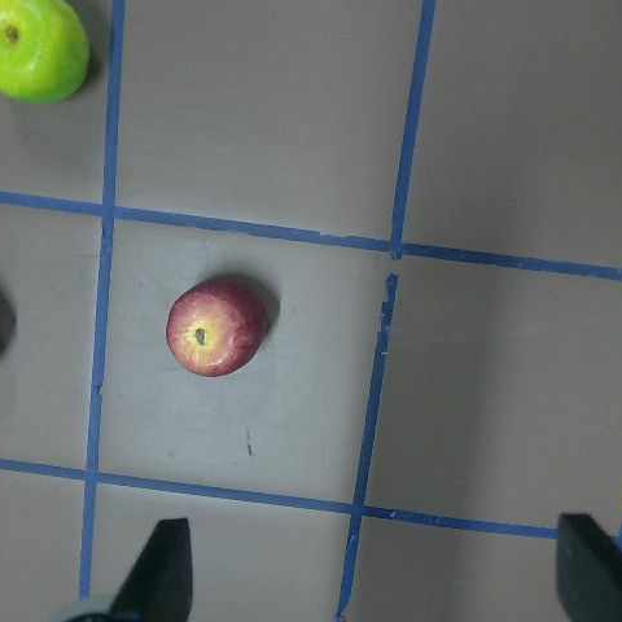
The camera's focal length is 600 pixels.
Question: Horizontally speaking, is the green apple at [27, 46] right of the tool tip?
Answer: No.

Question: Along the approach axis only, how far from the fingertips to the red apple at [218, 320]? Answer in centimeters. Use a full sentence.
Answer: Looking down the gripper's axis, the fingertips are behind the red apple at [218, 320] by 29.3 centimeters.

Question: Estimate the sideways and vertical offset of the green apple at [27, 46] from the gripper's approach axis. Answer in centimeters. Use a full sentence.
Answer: To center the green apple at [27, 46] on the tool axis, the gripper moves 21.9 centimeters left and 21.2 centimeters up.

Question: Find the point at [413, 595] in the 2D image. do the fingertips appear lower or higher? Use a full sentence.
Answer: In the 2D image, the fingertips appear higher than the point at [413, 595].

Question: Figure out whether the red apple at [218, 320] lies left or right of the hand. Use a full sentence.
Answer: With the gripper as reference, the red apple at [218, 320] sits to the left.

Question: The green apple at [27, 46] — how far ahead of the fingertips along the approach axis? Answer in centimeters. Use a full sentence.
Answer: In the gripper's forward direction, the gap from the tips to the green apple at [27, 46] measures 27.7 centimeters.

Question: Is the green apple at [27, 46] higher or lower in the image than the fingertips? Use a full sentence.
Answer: The green apple at [27, 46] is higher in the image.

